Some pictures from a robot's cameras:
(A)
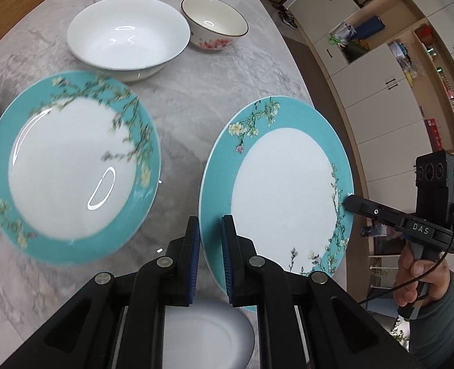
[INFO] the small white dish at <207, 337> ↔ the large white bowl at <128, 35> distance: 16.7 in.
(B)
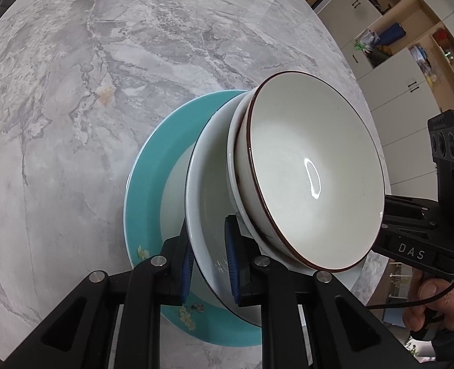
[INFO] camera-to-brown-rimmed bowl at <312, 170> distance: 5.9 in.
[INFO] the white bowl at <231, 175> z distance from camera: 3.4 in.
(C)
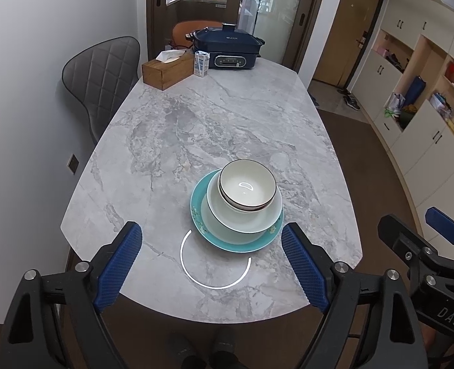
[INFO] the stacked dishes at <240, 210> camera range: 15.0 in.
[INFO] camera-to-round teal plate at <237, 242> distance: 15.8 in.
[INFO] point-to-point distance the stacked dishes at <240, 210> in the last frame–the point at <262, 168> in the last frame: 4.1 in.
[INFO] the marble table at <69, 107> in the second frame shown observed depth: 5.3 in.
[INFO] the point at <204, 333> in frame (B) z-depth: 4.3 in.
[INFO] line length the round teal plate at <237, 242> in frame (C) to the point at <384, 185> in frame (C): 85.0 in.
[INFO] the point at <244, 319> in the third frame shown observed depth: 13.6 in.
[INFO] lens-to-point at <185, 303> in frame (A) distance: 2.5 in.
